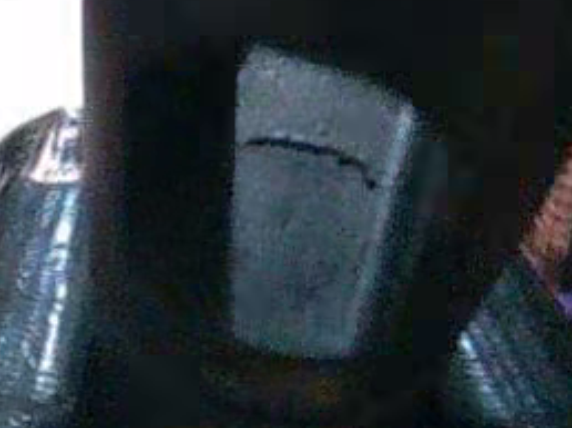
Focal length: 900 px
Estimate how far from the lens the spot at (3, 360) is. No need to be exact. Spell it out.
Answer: six centimetres
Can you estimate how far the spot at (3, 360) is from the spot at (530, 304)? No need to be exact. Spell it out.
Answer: four centimetres
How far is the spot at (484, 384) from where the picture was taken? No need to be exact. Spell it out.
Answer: seven centimetres
